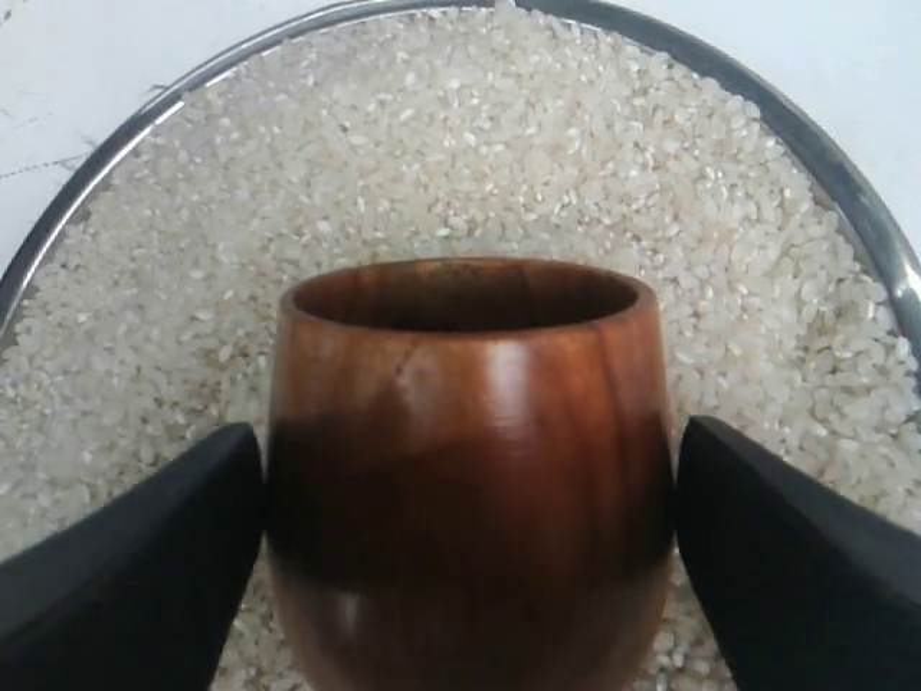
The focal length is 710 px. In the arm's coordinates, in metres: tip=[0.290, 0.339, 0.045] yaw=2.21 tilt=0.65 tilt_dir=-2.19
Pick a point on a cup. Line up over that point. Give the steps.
Cup: pixel (468, 434)
Where the gripper would land: (468, 516)
Offset right in the picture ≈ 0.006 m
Offset up in the picture ≈ 0.010 m
Picture right, in the arm's axes = (cos(yaw), sin(yaw)) = (cos(2.21), sin(2.21)) = (-0.597, 0.803)
Picture up, in the arm's axes = (-sin(yaw), cos(yaw)) = (-0.803, -0.597)
Move = offset right × picture right + offset up × picture up = 0.006 × (-0.597, 0.803) + 0.010 × (-0.803, -0.597) = (-0.012, -0.001) m
Goal = tip + move = (0.290, 0.339) + (-0.012, -0.001) = (0.278, 0.338) m
Length of the move = √((-0.012)² + (-0.001)²) = 0.012 m
Lined up to begin with (within 0.02 m)? 0.012 < 0.02, so yes
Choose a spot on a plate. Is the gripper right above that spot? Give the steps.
Plate: pixel (87, 173)
Where the gripper would land: (468, 516)
Offset right in the picture ≈ -0.118 m
Offset up in the picture ≈ 0.091 m
Picture right, in the arm's axes = (cos(yaw), sin(yaw)) = (cos(2.21), sin(2.21)) = (-0.597, 0.803)
Picture up, in the arm's axes = (-sin(yaw), cos(yaw)) = (-0.803, -0.597)
Move = offset right × picture right + offset up × picture up = -0.118 × (-0.597, 0.803) + 0.091 × (-0.803, -0.597) = (-0.003, -0.149) m
Goal = tip + move = (0.290, 0.339) + (-0.003, -0.149) = (0.287, 0.190) m
Length of the move = √((-0.003)² + (-0.149)²) = 0.149 m
Lined up (within 0.02 m)? 0.149 ≥ 0.02, so no
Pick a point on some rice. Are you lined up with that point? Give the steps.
Rice: pixel (475, 144)
Where the gripper would land: (468, 516)
Offset right in the picture ≈ -0.005 m
Offset up in the picture ≈ 0.087 m
Picture right, in the arm's axes = (cos(yaw), sin(yaw)) = (cos(2.21), sin(2.21)) = (-0.597, 0.803)
Picture up, in the arm's axes = (-sin(yaw), cos(yaw)) = (-0.803, -0.597)
Move = offset right × picture right + offset up × picture up = -0.005 × (-0.597, 0.803) + 0.087 × (-0.803, -0.597) = (-0.067, -0.056) m
Goal = tip + move = (0.290, 0.339) + (-0.067, -0.056) = (0.223, 0.283) m
Length of the move = √((-0.067)² + (-0.056)²) = 0.087 m
Lined up (within 0.02 m)? 0.087 ≥ 0.02, so no
